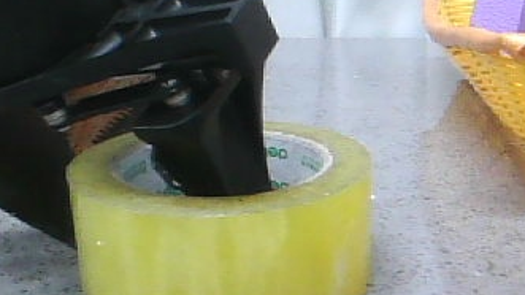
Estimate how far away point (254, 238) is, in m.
0.247
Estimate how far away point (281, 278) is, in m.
0.256
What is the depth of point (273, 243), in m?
0.250
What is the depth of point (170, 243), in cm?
24.5
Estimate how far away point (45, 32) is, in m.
0.231
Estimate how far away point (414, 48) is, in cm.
85.1
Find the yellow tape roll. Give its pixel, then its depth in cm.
(159, 264), 24.8 cm
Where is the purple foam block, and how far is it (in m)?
(498, 7), 0.581 m
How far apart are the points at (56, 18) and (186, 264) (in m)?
0.083
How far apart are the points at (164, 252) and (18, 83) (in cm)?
6.7
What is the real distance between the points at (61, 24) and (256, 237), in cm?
8.6
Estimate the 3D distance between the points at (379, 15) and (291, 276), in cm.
63.9
